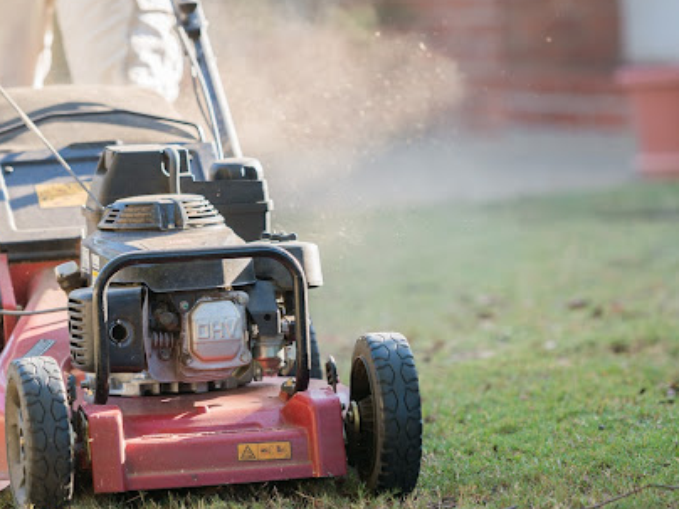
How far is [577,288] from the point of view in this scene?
12989 mm

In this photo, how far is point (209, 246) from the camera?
6876 millimetres

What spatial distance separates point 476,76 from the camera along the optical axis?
2596 cm

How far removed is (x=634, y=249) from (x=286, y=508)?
792 centimetres

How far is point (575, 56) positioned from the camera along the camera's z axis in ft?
83.6

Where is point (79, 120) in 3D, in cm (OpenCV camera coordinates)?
(-77, -40, 901)

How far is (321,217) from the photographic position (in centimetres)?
1710

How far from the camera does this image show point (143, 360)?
22.8 feet

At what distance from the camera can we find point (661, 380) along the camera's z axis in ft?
31.1

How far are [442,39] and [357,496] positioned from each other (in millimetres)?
18613

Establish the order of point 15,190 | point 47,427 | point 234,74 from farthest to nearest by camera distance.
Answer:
point 234,74
point 15,190
point 47,427

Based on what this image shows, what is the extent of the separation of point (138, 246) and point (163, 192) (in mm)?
865

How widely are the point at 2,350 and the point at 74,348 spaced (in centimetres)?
169

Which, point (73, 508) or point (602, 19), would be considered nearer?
point (73, 508)

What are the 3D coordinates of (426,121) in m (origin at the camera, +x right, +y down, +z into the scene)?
(0.74, -1.13, 25.76)

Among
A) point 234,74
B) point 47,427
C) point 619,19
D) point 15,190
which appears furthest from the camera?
point 619,19

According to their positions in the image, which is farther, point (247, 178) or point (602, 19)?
point (602, 19)

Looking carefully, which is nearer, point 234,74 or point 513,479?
point 513,479

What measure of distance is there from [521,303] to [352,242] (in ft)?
12.1

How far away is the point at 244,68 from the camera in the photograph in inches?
778

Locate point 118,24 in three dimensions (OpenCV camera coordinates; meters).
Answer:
(-0.72, -0.75, 9.91)

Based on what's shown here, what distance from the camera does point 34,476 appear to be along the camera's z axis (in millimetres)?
6715

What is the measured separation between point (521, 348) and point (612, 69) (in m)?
14.6
